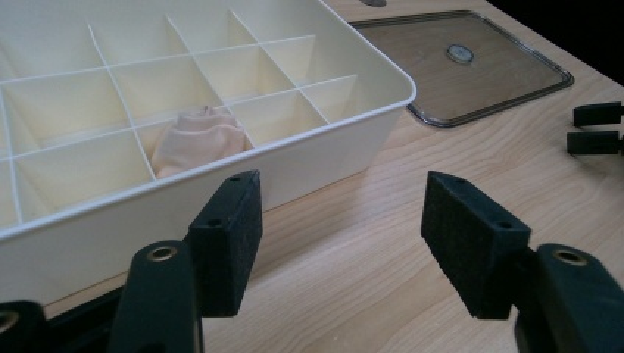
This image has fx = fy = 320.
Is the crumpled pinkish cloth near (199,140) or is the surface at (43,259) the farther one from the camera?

The crumpled pinkish cloth near (199,140).

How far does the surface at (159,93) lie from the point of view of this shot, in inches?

Approx. 9.7 in.

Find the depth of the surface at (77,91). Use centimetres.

Approx. 21.2 cm.

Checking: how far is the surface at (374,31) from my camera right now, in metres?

Approx. 0.422 m.

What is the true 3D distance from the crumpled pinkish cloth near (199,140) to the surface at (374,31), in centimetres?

Approx. 33.4 cm.

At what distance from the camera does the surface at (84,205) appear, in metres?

Approx. 0.122 m.

